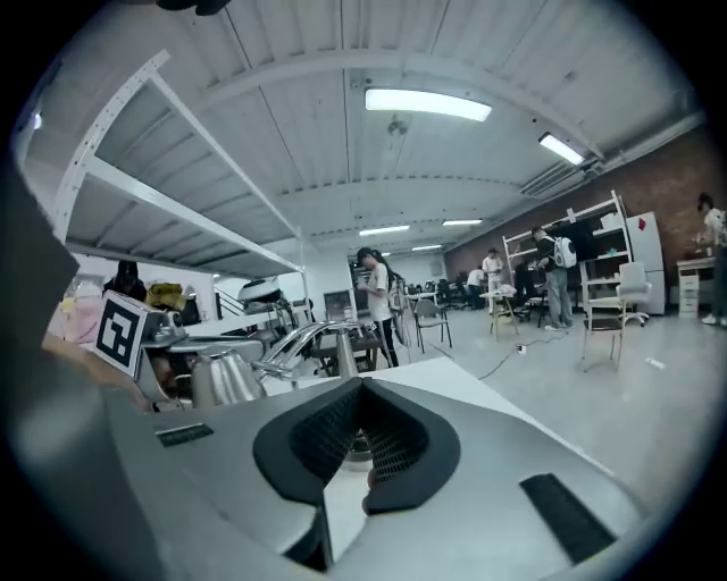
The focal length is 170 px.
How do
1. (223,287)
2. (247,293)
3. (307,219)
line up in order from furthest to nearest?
(223,287) > (307,219) > (247,293)

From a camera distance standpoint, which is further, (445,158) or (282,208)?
(282,208)

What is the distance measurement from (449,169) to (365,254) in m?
2.257

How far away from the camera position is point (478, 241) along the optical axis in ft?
14.844

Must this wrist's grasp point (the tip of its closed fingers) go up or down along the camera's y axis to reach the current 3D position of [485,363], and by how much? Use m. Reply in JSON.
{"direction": "down", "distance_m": 0.842}

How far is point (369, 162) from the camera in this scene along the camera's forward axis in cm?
210.6

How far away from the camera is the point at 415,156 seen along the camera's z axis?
6.674 ft

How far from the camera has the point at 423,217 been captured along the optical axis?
4242 mm

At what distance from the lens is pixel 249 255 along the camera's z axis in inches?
39.39

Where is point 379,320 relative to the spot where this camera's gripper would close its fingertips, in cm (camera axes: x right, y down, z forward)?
(16.6, 26.1, 156.8)

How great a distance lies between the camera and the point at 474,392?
14.51 inches

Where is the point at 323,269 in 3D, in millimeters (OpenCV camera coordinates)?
(-1203, -577, 4954)

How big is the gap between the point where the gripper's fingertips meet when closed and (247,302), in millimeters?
1237

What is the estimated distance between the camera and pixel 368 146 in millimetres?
1798

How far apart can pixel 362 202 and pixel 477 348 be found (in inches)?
127.00

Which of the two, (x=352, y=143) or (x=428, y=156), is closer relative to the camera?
(x=352, y=143)

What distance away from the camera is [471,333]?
2.827m

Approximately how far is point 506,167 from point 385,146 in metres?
2.353

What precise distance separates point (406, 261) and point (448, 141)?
3.566 metres

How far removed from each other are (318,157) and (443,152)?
1.765 metres

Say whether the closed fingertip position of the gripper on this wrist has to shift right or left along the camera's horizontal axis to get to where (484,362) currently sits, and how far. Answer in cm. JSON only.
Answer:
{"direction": "right", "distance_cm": 146.5}

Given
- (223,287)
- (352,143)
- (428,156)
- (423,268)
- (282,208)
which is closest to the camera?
(352,143)

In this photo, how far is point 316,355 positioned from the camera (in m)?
1.348

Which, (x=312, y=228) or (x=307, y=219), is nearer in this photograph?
(x=307, y=219)

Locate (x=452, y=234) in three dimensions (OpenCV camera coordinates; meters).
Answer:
(2.718, -1.679, 4.772)

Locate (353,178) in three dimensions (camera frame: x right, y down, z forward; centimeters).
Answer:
(-15.9, -174.9, 243.2)

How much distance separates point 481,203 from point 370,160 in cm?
325.3
